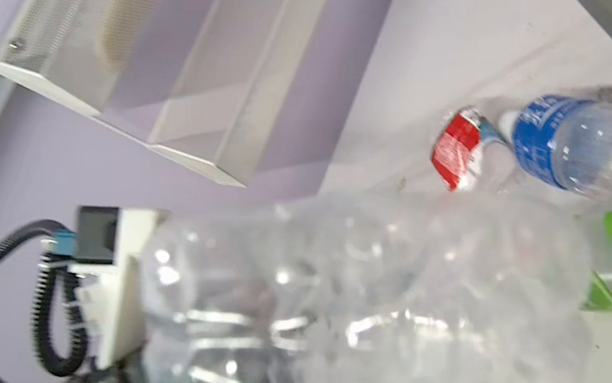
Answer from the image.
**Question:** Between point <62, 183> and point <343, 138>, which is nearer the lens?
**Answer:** point <62, 183>

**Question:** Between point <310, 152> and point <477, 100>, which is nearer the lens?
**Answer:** point <477, 100>

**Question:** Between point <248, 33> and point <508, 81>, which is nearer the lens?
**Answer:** point <508, 81>

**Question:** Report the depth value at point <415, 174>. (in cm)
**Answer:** 57.1 cm

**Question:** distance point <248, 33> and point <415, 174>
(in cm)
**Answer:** 28.5 cm

